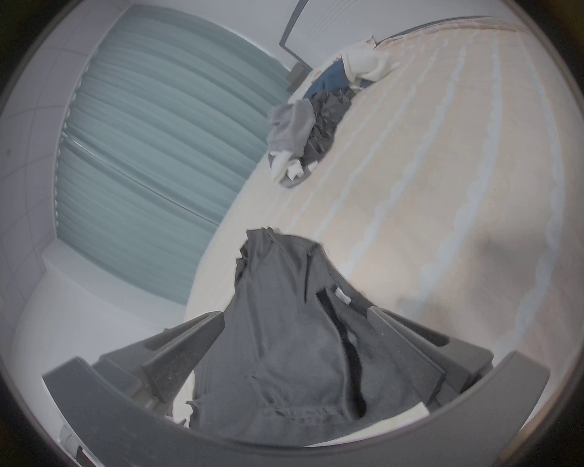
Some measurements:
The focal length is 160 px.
In camera coordinates, pixel column 255, row 331 has a depth of 232 mm.
Straight-line distance, pixel column 279, row 123 to pixel column 255, row 331: 434 mm.
In this image, the depth of pixel column 178, row 121 is roughly 1031 mm.
Comparing pixel column 255, row 105 with pixel column 260, row 192, the object at greater depth is pixel column 255, row 105.
Comparing pixel column 347, row 151 and pixel column 298, row 329, the more distant object is pixel column 347, row 151.
In camera coordinates, pixel column 279, row 123 has a depth of 327 mm.
Pixel column 347, row 151 and pixel column 298, row 329 are 298 mm apart.
